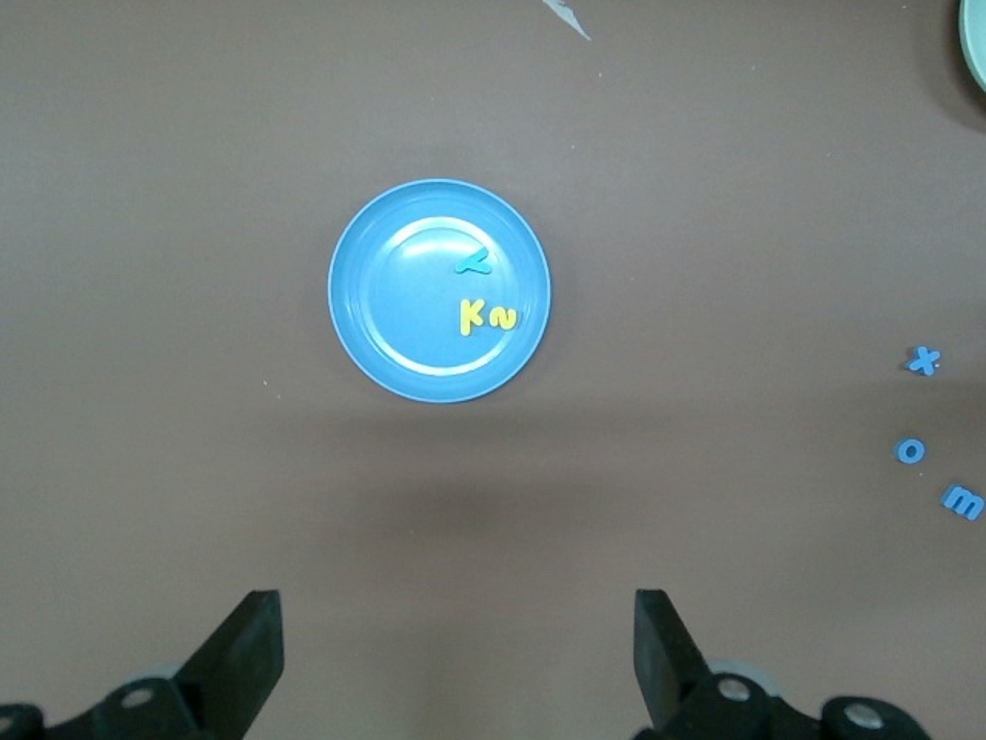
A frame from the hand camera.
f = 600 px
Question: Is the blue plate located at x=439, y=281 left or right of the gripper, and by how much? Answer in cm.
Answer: Centering the tool tip on the blue plate located at x=439, y=281 calls for a sideways translation of 4.3 cm to the left.

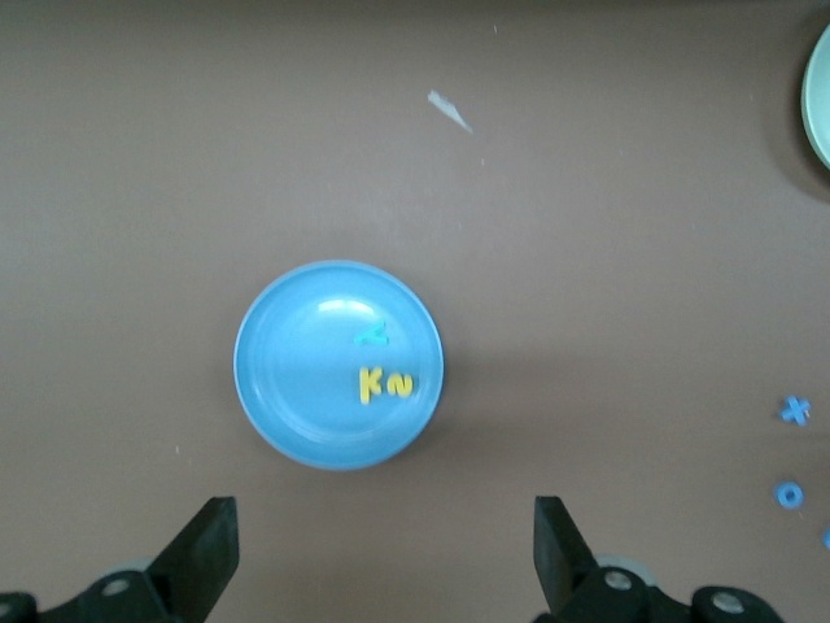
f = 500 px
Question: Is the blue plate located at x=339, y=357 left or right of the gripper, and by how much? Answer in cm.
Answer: Centering the tool tip on the blue plate located at x=339, y=357 calls for a sideways translation of 6.8 cm to the left.

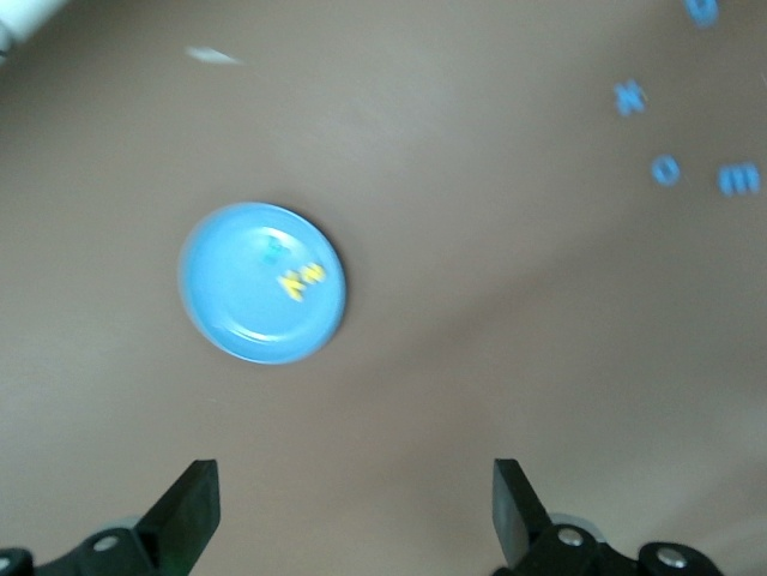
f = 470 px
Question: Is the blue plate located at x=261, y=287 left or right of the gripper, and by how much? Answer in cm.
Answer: Centering the tool tip on the blue plate located at x=261, y=287 calls for a sideways translation of 14.6 cm to the left.

